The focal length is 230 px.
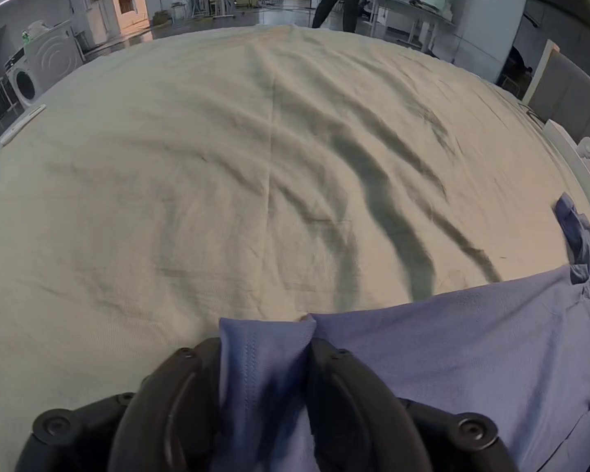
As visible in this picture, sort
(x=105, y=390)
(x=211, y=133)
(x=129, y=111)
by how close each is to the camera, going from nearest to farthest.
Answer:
(x=105, y=390), (x=211, y=133), (x=129, y=111)

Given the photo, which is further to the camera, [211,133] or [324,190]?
[211,133]

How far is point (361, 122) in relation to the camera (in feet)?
0.67

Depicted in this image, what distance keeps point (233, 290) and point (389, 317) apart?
84 mm

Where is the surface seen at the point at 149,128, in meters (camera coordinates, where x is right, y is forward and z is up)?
(-0.142, 0.186, 0.110)

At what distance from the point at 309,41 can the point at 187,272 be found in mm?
530

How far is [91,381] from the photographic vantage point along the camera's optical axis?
7.6cm

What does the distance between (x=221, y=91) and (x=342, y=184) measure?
0.19 metres

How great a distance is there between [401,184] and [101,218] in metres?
0.22

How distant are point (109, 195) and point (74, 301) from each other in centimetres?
8.5

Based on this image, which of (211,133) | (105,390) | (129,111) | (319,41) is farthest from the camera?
(319,41)

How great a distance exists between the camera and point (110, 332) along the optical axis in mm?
93

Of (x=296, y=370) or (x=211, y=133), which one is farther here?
(x=211, y=133)

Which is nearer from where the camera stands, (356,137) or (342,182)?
(342,182)

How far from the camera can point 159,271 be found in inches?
4.51

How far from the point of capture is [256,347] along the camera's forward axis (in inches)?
3.62

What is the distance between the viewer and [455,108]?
0.28 m

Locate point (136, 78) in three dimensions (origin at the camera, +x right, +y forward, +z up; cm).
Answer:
(-26.4, 27.5, 27.6)

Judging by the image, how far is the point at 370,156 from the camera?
0.18 meters

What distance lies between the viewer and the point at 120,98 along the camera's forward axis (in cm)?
23.5

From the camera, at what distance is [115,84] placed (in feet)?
0.90

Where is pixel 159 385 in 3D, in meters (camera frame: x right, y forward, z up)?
(-0.044, 0.058, -0.050)

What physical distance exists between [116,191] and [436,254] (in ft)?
0.77
